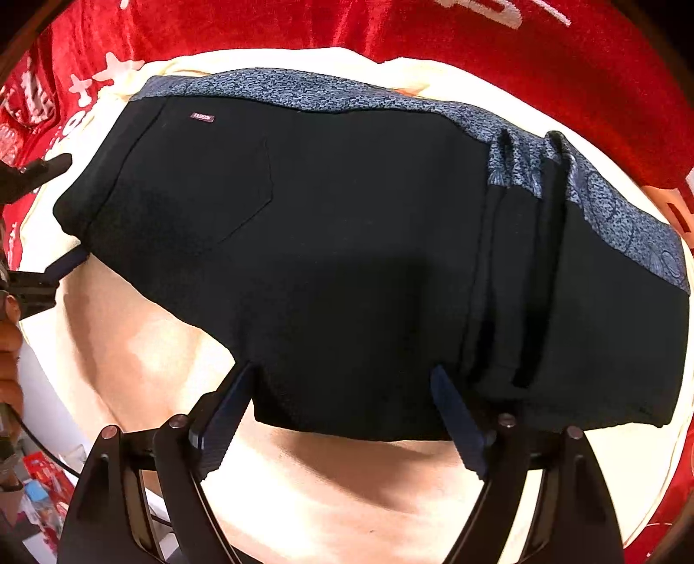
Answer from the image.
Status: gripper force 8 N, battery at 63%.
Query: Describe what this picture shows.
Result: A dark garment with a patterned blue-grey band lies on a pale surface with red fabric around it, and black gripper fingers reach in from the bottom and left.
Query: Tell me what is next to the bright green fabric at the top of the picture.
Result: The fabric at the top is red, not green, and a pale cloth is next to it.
Query: How far does the camera sit from the blue patterned waistband at [365, 95]?
Result: About 149 mm.
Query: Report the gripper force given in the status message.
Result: 8 N
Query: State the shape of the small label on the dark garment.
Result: The small label is rectangular.
